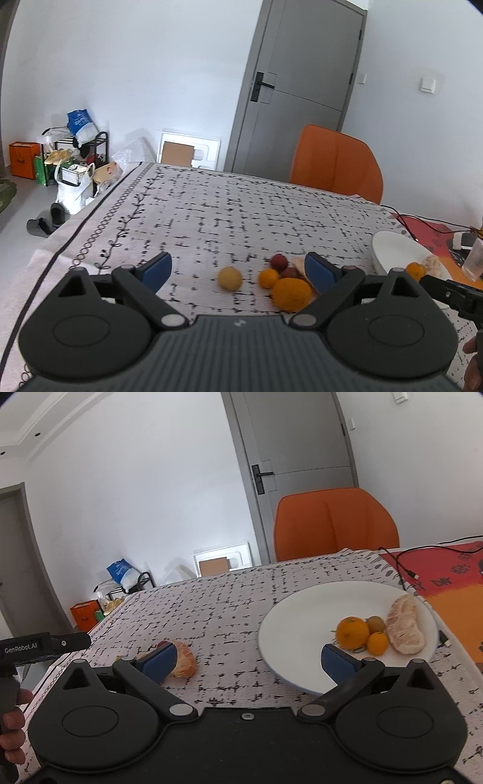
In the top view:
Operator: Judging by the image, how wide do you think the yellow fruit near <230, 278> is?
A: 0.114m
B: 0.056m
C: 0.014m
D: 0.027m
Robot: D
Operator: Of the peeled segment near <298, 261> and the yellow fruit near <230, 278>, which sits deeper in the scene?
A: the yellow fruit
B: the peeled segment
Robot: B
